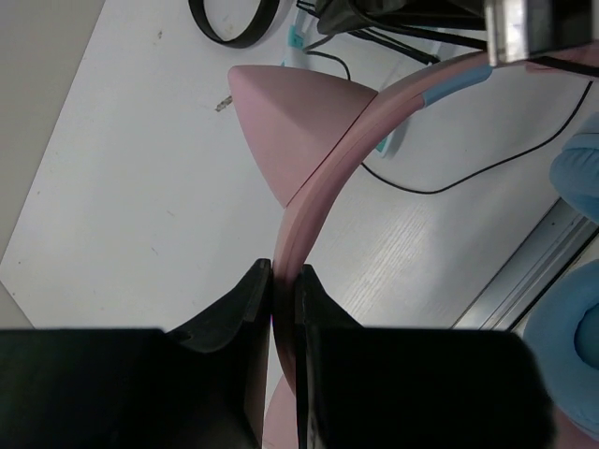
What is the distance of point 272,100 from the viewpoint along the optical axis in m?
0.116

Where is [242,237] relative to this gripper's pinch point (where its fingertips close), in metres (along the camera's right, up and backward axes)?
(-0.067, 0.005, -0.330)

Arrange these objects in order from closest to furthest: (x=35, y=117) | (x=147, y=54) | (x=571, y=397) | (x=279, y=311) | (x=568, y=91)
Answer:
(x=279, y=311) < (x=571, y=397) < (x=568, y=91) < (x=147, y=54) < (x=35, y=117)

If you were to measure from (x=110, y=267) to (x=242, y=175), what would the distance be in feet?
0.934

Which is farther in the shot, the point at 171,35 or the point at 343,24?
the point at 171,35

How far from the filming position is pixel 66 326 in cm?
63.4

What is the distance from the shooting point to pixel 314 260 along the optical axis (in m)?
0.437

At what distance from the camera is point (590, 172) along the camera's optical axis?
5.20 inches

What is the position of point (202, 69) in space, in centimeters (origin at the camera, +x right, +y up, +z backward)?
(-13.4, 21.9, -50.5)

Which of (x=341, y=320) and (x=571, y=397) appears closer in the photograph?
(x=341, y=320)

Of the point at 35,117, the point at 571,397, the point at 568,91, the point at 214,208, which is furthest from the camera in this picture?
the point at 35,117

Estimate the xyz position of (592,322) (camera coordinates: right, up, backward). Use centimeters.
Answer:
(12.9, -4.1, -15.9)

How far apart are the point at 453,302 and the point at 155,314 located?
0.413m

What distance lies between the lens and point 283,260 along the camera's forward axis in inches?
4.81

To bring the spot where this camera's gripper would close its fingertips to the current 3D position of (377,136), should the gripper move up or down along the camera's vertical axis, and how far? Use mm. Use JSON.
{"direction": "up", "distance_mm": 44}

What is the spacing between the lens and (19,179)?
2.134 feet

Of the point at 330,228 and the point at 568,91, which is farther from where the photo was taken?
the point at 330,228

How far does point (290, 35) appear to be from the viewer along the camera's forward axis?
1.342 ft

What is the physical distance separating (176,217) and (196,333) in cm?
47.8

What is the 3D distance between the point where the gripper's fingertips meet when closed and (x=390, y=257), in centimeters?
27.1

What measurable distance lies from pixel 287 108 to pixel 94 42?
0.647 m

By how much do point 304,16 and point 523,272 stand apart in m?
0.358

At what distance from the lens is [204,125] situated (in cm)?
50.4

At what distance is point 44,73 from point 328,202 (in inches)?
26.34

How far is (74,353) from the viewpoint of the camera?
33 millimetres

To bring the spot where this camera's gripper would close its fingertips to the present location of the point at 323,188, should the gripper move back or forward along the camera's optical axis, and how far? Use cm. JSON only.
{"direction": "back", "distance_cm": 3.6}

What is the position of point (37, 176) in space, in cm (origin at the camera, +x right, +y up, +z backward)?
(-47.9, 9.4, -66.5)
